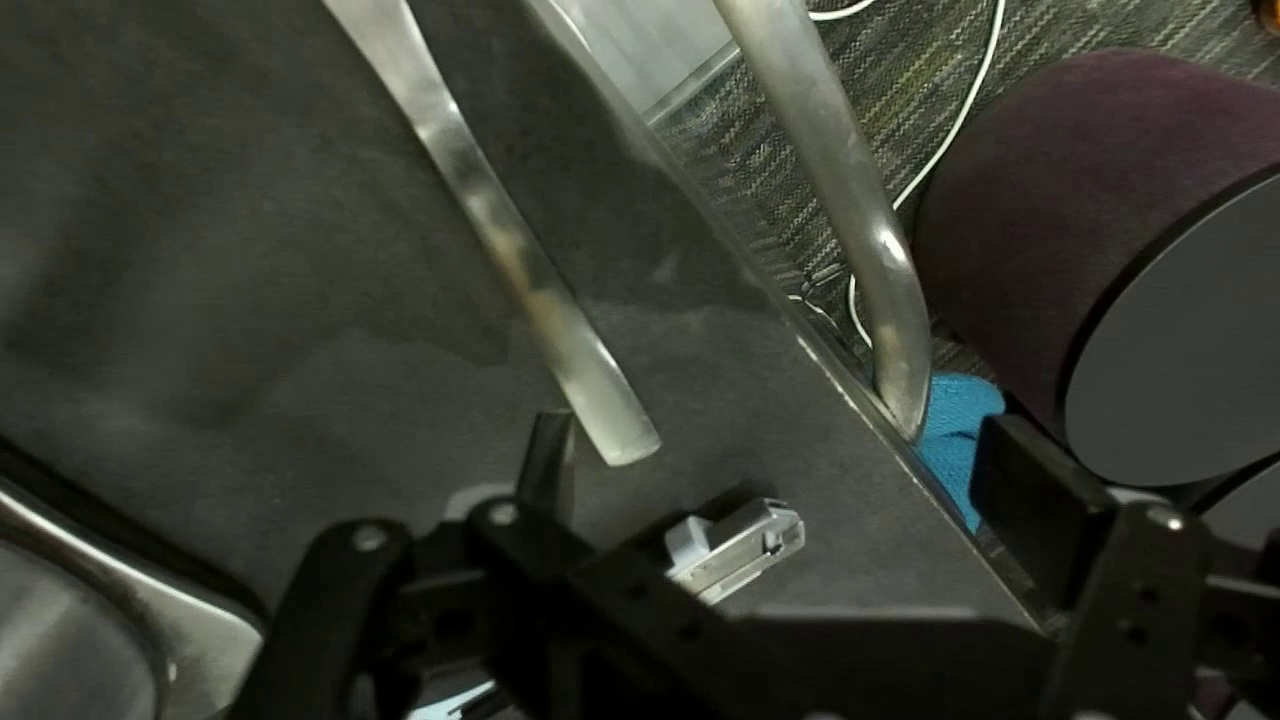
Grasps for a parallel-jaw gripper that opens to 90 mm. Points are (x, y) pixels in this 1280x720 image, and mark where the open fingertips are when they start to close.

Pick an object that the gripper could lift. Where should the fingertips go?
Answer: [[655, 481], [791, 564]]

